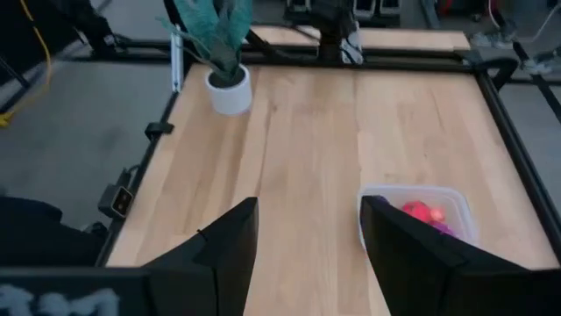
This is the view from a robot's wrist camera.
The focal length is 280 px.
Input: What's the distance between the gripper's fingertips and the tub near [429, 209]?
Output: That's about 43.2 cm.
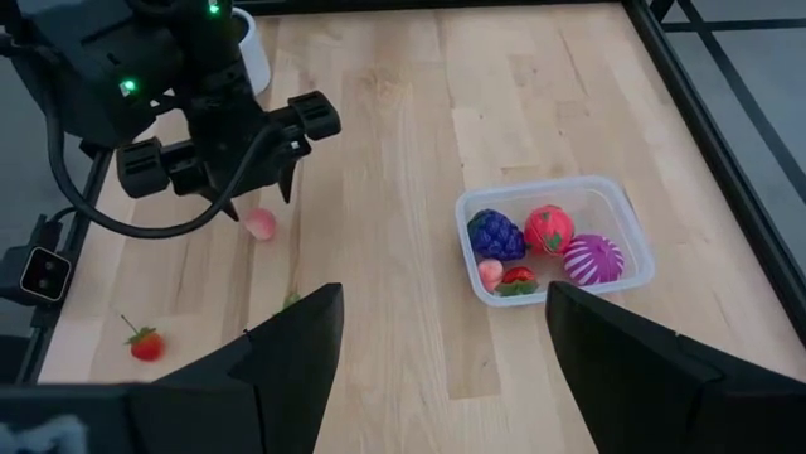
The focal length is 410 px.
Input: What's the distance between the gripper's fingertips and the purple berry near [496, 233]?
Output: That's about 29.9 cm.
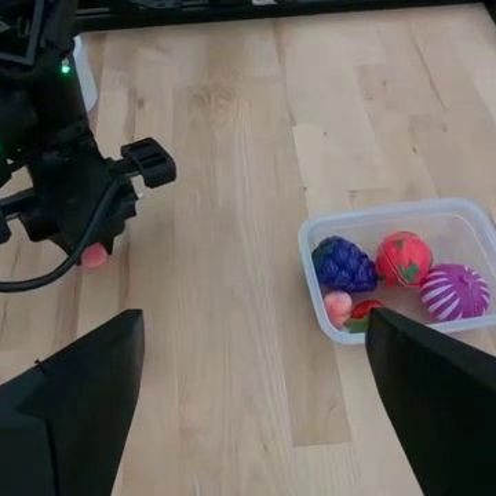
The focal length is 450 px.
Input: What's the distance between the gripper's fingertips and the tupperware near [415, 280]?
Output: That's about 31.7 cm.
